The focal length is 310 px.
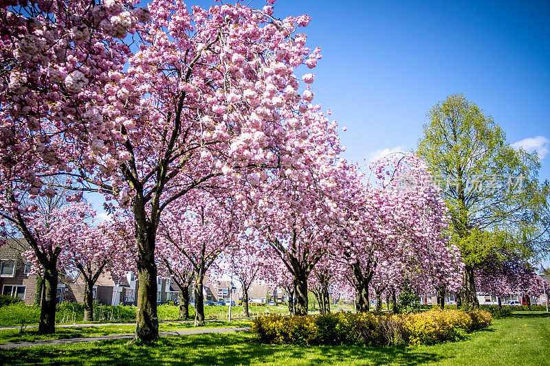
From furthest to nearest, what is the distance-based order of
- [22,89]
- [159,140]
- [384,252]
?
[384,252], [159,140], [22,89]

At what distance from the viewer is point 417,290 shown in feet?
66.1

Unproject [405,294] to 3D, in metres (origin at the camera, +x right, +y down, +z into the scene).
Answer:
(7.68, 6.57, 17.92)

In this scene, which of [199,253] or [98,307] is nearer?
[199,253]

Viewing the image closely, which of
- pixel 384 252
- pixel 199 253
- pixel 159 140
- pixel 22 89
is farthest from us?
pixel 199 253

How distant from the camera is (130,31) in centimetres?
631

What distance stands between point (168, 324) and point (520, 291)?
59.8 m

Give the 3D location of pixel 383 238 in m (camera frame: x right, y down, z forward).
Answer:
(5.56, 2.86, 15.69)

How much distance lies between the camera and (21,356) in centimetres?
824

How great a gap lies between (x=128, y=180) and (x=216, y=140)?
525 cm

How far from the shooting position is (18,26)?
507 cm

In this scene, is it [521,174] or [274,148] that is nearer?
[274,148]

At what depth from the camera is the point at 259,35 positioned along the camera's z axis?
7715mm

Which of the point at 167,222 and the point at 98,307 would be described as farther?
the point at 98,307

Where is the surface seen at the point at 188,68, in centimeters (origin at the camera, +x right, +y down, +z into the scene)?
(-241, -320, 853)

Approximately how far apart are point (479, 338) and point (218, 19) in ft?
54.0

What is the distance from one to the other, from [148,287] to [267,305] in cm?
5788

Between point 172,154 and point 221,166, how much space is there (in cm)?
606

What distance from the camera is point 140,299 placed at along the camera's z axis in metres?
10.5

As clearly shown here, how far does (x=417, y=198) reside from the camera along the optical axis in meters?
16.6

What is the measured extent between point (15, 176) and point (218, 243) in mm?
11545

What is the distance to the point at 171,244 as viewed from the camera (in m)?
24.3

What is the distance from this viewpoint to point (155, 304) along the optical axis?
425 inches
